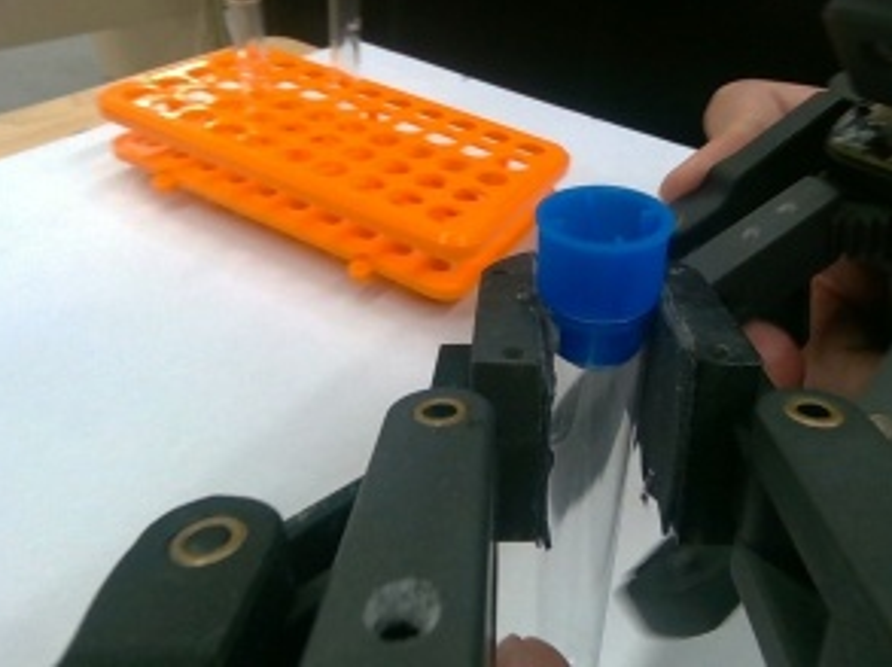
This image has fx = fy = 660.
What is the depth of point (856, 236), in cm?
14.0
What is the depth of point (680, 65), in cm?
103.4
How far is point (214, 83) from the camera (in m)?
0.39
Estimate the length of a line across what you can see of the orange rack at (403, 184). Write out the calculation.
True size ~ 24.6 cm
Edge pixels: (105, 93), (523, 233)
Size in the image = sqrt((523 - 105)**2 + (233 - 93)**2) = 441 px
